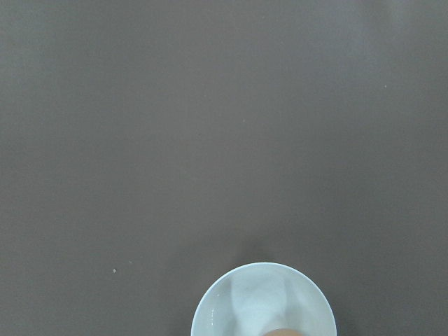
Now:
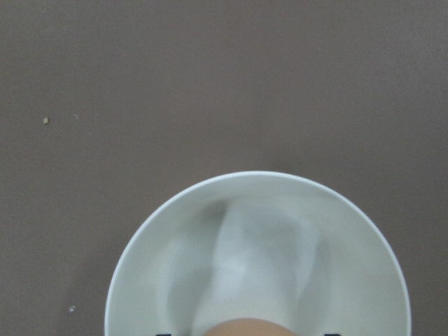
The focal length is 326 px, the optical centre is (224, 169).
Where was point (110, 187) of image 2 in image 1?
[163, 293]
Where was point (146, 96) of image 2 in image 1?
[165, 237]
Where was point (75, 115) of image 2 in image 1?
[130, 261]
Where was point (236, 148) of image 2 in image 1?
[223, 246]
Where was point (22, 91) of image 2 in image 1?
[96, 259]
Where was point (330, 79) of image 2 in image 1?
[258, 190]
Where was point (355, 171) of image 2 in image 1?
[290, 235]
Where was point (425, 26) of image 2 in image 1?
[298, 143]
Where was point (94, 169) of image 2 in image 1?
[151, 287]
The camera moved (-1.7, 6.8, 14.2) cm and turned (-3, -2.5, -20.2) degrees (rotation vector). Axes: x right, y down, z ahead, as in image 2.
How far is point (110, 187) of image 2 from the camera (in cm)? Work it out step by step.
In image 1: (163, 293)
Lens distortion: small
Without the rotation = (163, 293) rotated by (3, 2.5, 20.2) degrees = (143, 248)
Parallax in y = 248 - 187 = 61 px
Pixels from centre = 248 - 169 = 79 px
Depth = (focal length * move down - pixels from centre * move ahead) / parallax = (326 * 6.8 - 79 * 14.2) / 61 = (2216.8 - 1121.8) / 61 = 1095 / 61 = 18.0 cm
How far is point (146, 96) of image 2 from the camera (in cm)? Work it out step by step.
In image 1: (165, 237)
Lens distortion: small
Without the rotation = (165, 237) rotated by (3, 2.5, 20.2) degrees = (163, 198)
Parallax in y = 198 - 96 = 102 px
Pixels from centre = 198 - 169 = 29 px
Depth = (focal length * move down - pixels from centre * move ahead) / parallax = (326 * 6.8 - 29 * 14.2) / 102 = (2216.8 - 411.8) / 102 = 1805 / 102 = 17.7 cm
